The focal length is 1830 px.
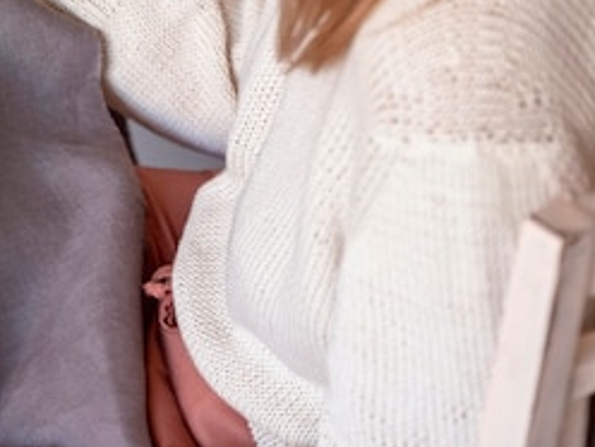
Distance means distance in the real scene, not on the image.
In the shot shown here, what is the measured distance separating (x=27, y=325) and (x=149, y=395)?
88 millimetres

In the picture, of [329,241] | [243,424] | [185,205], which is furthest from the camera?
[185,205]

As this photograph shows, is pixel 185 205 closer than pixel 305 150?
No

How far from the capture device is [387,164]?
78 centimetres

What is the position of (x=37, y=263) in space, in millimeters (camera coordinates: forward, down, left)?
(1136, 25, 162)

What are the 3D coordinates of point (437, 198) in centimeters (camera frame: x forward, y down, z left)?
(77, -1, -6)

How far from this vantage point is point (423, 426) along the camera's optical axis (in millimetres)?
813

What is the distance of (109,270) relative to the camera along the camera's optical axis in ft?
3.72

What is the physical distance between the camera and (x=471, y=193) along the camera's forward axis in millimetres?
762

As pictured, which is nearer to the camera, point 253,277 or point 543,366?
point 543,366

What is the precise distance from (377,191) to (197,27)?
457 mm

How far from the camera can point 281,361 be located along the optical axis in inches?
39.8

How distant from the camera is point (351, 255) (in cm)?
81

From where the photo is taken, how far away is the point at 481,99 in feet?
2.52

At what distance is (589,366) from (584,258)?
3.1 inches

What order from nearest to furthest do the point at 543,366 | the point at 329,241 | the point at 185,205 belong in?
the point at 543,366
the point at 329,241
the point at 185,205

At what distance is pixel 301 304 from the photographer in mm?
906

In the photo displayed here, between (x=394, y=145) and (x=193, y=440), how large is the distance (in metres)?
0.37

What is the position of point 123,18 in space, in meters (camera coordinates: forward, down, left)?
(1.21, -0.14, 0.12)

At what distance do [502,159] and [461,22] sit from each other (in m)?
0.07

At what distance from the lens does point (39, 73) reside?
1183mm

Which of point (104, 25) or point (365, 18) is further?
point (104, 25)

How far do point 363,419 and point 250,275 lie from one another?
0.50ft
